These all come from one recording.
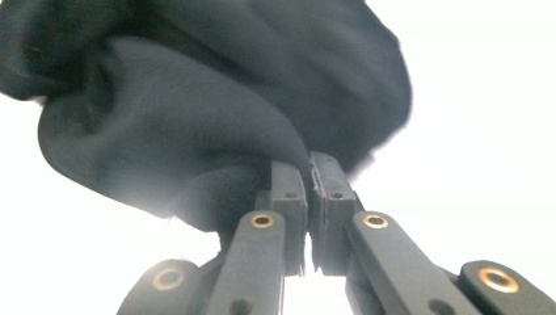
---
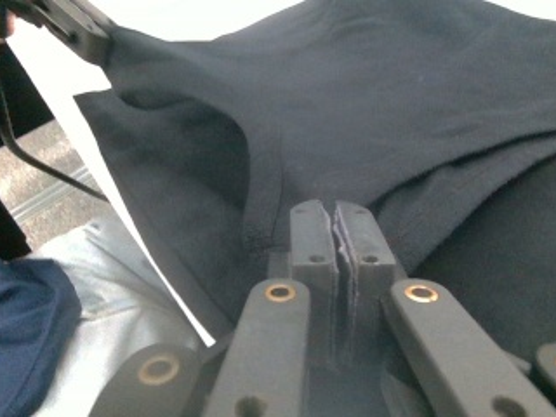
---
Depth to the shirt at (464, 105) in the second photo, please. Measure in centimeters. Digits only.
24

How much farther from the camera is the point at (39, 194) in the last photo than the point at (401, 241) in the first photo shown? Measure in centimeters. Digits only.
131

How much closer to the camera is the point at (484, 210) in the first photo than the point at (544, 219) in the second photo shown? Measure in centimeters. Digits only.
3

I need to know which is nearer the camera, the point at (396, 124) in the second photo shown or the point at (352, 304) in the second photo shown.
point at (352, 304) in the second photo shown

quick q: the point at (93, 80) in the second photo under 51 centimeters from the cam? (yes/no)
yes

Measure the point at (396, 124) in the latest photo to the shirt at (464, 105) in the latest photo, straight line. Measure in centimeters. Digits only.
5

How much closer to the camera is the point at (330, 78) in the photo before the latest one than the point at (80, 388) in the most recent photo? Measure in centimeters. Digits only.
10

